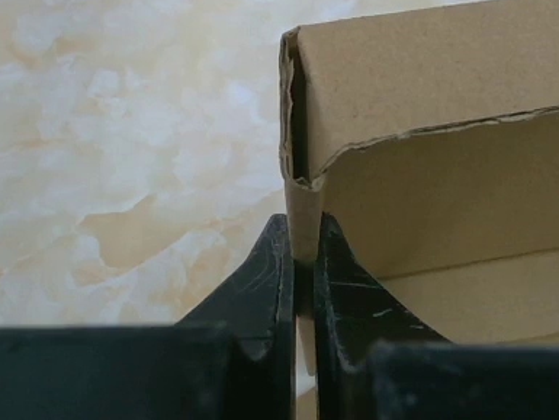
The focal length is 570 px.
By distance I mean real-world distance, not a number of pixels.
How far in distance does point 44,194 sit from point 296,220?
16.7cm

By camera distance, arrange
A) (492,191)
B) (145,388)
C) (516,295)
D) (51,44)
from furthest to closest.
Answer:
(51,44) > (516,295) > (492,191) > (145,388)

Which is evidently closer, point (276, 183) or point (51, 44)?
point (276, 183)

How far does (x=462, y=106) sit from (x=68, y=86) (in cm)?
22.1

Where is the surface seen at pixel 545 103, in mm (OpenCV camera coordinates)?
(43, -17, 88)

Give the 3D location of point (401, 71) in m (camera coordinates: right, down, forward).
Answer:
(0.020, -0.023, 0.092)

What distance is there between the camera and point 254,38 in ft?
0.894

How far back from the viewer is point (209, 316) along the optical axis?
85mm

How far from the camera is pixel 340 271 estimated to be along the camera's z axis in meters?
0.103

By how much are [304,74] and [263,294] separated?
0.038 m

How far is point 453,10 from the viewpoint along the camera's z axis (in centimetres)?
9.9

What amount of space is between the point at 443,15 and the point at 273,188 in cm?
14.3

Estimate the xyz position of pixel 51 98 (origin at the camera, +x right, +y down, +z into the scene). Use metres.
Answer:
(-0.105, -0.052, 0.261)

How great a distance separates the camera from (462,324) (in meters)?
0.205

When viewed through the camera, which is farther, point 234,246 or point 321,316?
point 234,246

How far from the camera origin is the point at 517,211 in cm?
17.8

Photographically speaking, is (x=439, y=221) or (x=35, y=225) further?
(x=35, y=225)

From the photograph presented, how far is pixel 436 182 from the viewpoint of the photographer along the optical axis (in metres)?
0.154

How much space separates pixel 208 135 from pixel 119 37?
0.077 m

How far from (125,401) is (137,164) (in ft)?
0.717

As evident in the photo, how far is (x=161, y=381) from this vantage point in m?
0.034

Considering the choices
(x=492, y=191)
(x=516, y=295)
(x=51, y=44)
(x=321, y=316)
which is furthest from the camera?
(x=51, y=44)

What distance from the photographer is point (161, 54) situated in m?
0.270
